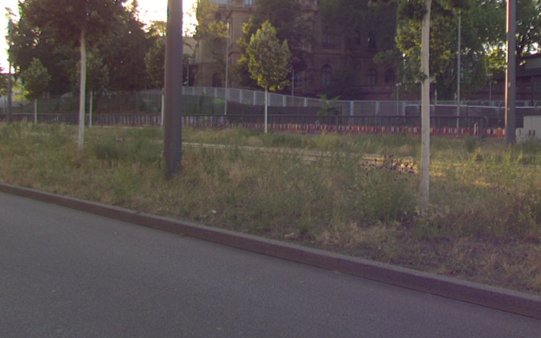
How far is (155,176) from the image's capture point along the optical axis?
12.1 metres

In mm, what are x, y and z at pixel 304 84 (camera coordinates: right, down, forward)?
(4397, -10675, 77982)

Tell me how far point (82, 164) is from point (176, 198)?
17.3ft

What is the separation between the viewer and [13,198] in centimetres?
1099

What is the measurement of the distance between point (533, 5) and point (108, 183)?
75858mm

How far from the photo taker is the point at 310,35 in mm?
67826

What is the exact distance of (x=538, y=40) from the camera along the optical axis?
7046cm

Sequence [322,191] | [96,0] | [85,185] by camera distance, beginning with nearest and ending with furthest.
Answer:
[322,191], [85,185], [96,0]

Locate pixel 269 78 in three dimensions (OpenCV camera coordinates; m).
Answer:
(-0.01, -4.40, 30.42)

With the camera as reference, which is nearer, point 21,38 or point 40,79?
point 40,79

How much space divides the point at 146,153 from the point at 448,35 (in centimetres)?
1372

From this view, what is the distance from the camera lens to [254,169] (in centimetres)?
1144

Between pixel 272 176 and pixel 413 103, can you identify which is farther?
pixel 413 103

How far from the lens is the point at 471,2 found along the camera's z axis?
7478 mm

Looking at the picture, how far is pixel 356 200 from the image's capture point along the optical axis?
369 inches

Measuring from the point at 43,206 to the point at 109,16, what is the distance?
19.6 feet

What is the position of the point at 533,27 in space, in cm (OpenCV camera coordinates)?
(3270, -1688, 7164)

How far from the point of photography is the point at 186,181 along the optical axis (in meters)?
11.1

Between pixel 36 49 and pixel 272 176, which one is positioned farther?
pixel 36 49

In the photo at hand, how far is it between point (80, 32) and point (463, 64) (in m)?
42.8

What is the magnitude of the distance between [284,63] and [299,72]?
42.8 meters

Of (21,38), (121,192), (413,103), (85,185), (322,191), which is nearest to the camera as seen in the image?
(121,192)

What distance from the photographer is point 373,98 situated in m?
67.3
